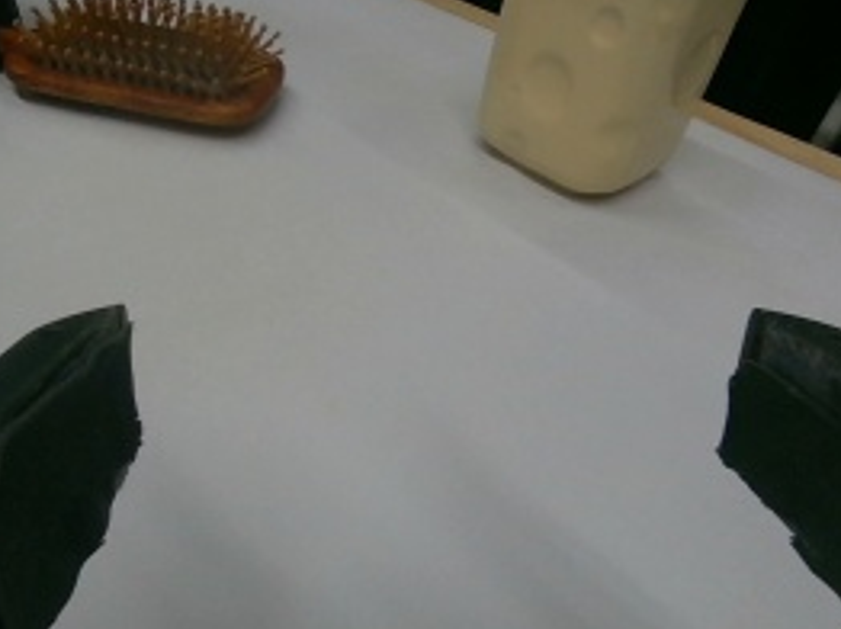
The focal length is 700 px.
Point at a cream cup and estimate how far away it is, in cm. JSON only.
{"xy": [611, 49], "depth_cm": 28.0}
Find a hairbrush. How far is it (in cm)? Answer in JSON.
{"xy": [136, 56], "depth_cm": 32.8}
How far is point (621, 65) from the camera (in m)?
0.28
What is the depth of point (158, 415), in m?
0.20
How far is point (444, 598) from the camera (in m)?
0.17
